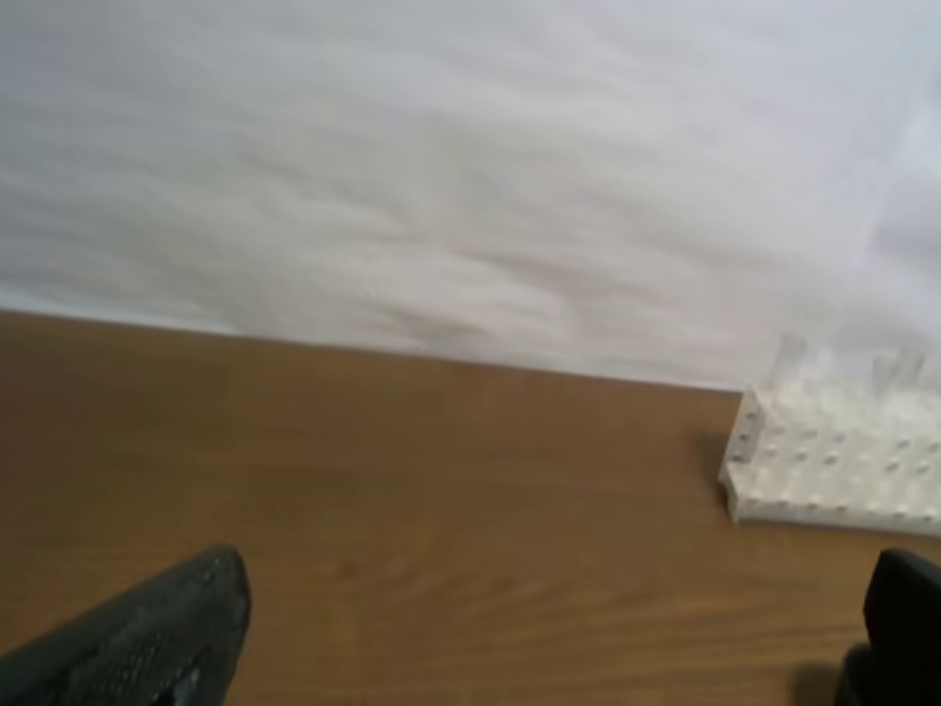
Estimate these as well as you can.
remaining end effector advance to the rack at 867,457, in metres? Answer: Something like 0.294 m.
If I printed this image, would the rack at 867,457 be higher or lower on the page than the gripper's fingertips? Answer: The rack at 867,457 is higher in the image.
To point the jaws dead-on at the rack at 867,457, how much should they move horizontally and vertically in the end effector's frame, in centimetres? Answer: Shift 20.7 cm to the right and 18.3 cm down.
